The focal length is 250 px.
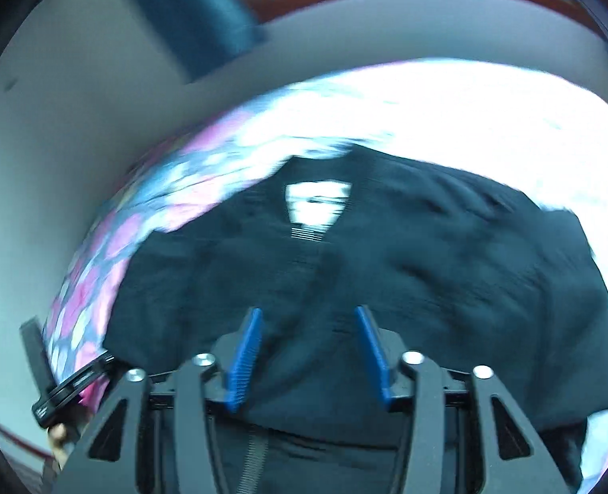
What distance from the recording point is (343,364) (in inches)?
5.55

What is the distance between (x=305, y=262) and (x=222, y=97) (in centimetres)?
81.4

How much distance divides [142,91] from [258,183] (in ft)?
3.154

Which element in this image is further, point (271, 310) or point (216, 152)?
point (216, 152)

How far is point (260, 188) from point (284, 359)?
212mm

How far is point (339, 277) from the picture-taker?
0.175 m

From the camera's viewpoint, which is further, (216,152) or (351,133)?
(216,152)

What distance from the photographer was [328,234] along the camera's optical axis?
0.677 feet

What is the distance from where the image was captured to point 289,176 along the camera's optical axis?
11.56 inches

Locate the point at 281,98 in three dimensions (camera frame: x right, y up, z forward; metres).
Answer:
(-0.053, 0.337, 0.481)

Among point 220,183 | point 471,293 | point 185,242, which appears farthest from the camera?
point 220,183

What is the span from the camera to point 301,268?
194 millimetres

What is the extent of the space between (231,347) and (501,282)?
16.1 cm

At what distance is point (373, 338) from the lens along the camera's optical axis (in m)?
0.088

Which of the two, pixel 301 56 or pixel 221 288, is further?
pixel 301 56

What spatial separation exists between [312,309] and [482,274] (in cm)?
12.1

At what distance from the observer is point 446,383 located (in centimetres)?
6.3

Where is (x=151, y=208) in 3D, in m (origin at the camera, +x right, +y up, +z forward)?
(-0.331, 0.086, 0.455)

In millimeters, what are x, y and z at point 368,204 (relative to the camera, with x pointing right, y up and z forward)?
(58, 39, 215)

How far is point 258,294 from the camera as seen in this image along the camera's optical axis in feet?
0.628

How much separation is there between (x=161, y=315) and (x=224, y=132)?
44.1 cm

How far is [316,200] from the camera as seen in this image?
25.2 centimetres

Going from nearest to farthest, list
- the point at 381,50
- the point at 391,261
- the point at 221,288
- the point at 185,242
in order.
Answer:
the point at 391,261 → the point at 221,288 → the point at 185,242 → the point at 381,50
